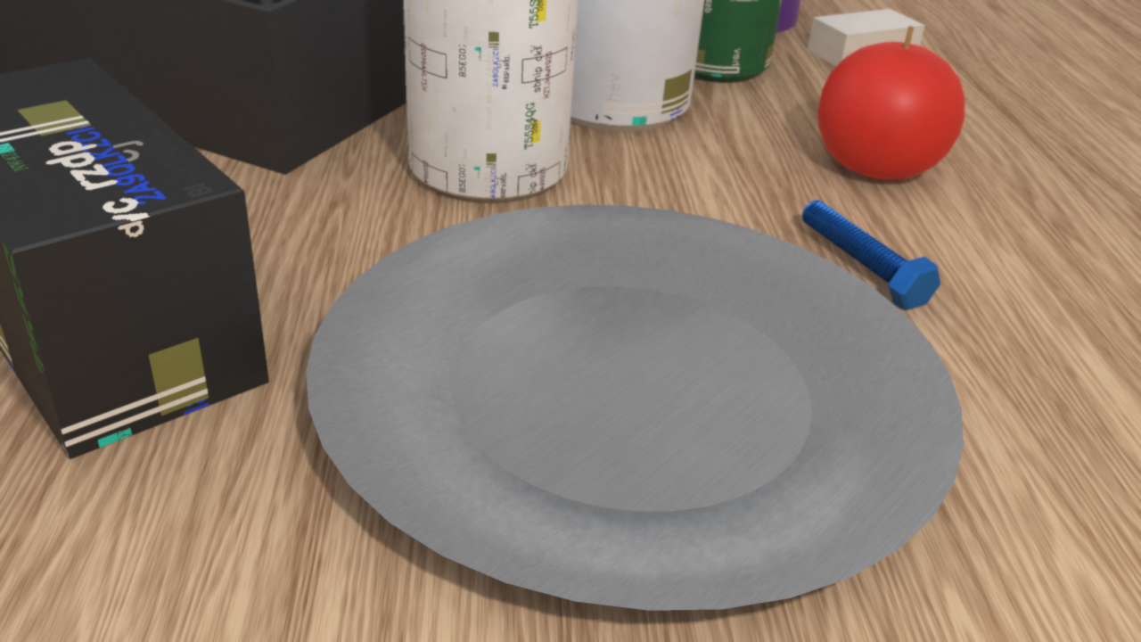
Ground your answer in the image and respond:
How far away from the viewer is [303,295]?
393 mm

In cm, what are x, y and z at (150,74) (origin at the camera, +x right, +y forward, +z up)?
(-19.4, 47.9, 11.4)

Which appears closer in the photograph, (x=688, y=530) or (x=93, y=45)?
(x=688, y=530)

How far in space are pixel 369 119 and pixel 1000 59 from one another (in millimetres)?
408

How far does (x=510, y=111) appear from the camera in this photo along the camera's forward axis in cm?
43.5

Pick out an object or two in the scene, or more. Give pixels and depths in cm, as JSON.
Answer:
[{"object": "box", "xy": [118, 261], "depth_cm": 29.2}, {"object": "bolt", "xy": [876, 257], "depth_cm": 41.9}]

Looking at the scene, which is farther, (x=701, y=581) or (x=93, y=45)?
(x=93, y=45)

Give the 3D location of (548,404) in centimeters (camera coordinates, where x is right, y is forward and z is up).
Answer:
(-0.7, 34.2, -2.7)

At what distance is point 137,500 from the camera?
0.30m

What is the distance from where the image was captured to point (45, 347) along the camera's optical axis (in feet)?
0.95

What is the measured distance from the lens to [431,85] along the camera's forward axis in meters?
0.43

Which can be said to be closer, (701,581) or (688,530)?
(701,581)

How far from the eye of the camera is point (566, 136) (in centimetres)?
46.9

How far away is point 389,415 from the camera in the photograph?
321 millimetres

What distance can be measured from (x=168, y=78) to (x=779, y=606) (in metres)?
0.36

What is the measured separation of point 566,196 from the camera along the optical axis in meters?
0.47

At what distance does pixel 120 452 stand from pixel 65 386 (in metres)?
0.03

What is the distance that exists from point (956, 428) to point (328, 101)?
0.32 m
